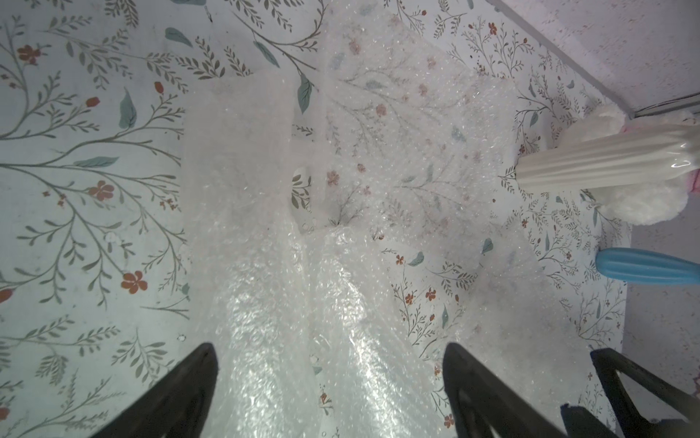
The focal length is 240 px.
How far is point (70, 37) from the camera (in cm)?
19.5
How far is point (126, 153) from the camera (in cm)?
20.8
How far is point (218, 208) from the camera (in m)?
0.165
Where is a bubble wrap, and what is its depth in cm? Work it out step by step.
Location: (419, 133)
Endpoints: (375, 235), (432, 46)
Size in pixels = √((432 − 375)² + (235 − 46)²) = 197 px
True size ≈ 24.8 cm
Distance from the camera = focal length × true size ÷ size in pixels = 240 × 24.8 ÷ 197 = 30.2 cm
